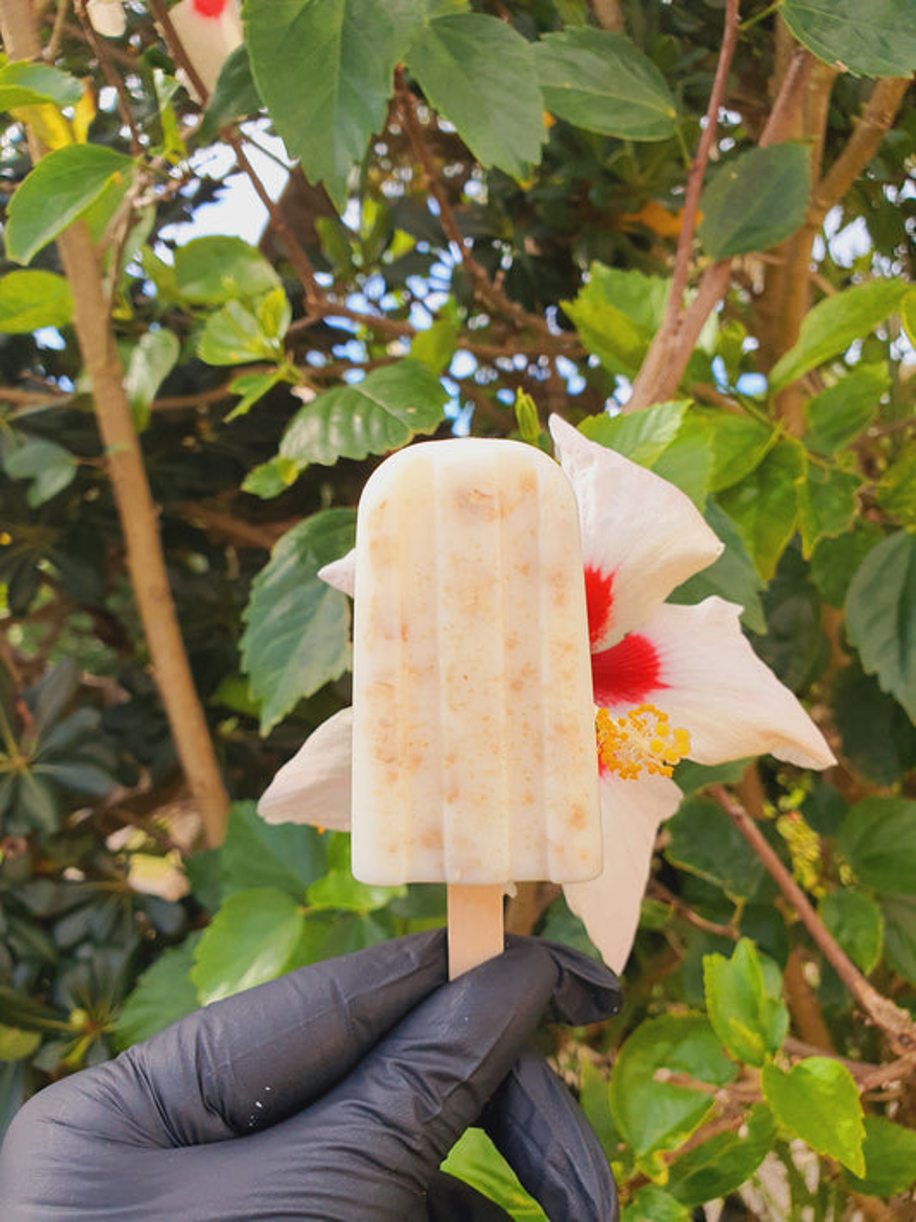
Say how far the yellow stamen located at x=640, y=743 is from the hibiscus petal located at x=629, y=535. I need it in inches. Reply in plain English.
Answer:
Somewhere around 1.6 inches.
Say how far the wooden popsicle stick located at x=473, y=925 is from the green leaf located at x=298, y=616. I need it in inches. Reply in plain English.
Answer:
Somewhere around 4.0 inches.
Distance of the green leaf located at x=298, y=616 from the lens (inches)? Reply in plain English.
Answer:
It's roughly 14.0 inches from the lens.
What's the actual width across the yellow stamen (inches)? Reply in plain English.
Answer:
Best guess: 0.6 inches.
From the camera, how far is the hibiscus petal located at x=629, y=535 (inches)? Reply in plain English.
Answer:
Roughly 11.2 inches from the viewpoint.
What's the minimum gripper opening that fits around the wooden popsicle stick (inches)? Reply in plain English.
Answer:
The wooden popsicle stick: about 0.4 inches.
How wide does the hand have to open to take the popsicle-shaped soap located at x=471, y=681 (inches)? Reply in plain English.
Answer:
Maybe 1.6 inches.
